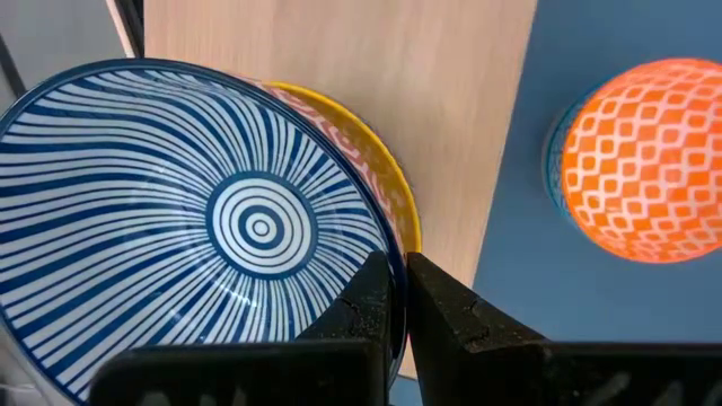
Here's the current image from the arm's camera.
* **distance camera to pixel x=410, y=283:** 9 cm
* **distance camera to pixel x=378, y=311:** 7 cm
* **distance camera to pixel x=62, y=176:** 13 cm
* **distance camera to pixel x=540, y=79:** 30 cm
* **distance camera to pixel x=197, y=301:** 15 cm
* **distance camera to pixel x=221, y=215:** 15 cm
